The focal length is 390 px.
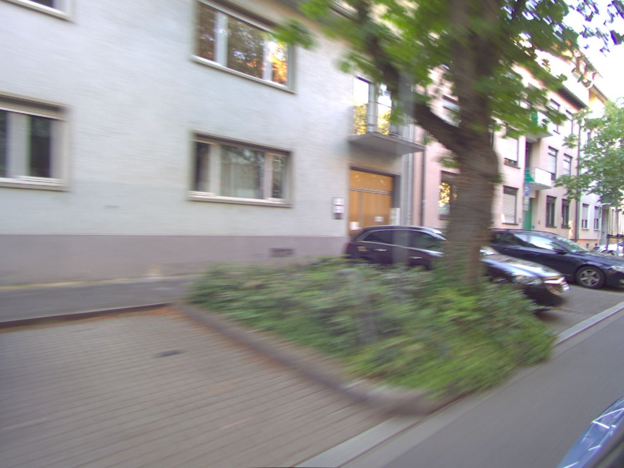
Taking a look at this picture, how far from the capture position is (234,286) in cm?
595

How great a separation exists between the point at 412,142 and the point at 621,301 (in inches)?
314

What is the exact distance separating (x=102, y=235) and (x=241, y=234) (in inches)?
128

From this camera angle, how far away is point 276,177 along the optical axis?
47.5 ft

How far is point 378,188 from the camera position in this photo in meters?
14.0

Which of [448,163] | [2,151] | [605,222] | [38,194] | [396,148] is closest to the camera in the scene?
[448,163]

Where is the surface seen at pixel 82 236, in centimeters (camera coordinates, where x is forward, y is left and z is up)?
(726, 443, -6)

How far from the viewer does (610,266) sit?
1102 centimetres

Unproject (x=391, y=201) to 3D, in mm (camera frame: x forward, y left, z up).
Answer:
(14587, -2970, 1180)

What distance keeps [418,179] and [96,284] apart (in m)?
11.6

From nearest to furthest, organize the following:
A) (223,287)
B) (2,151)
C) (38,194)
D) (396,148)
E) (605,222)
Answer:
(223,287), (38,194), (2,151), (396,148), (605,222)

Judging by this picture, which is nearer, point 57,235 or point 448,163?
point 448,163

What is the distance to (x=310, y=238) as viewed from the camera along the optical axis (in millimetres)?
11312

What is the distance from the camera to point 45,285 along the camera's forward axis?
6.71 m

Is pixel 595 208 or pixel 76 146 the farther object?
pixel 595 208

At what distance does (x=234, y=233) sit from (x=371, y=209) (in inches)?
312

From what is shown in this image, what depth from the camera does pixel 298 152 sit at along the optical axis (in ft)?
36.0

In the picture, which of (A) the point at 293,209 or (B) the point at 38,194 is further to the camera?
(A) the point at 293,209

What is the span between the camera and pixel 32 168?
1079 centimetres

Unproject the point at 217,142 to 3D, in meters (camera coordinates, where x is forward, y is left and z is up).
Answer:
(9.43, 2.33, 2.17)

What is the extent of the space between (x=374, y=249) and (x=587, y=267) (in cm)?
691

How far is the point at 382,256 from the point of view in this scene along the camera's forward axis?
866 centimetres

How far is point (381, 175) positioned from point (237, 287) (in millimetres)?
10791
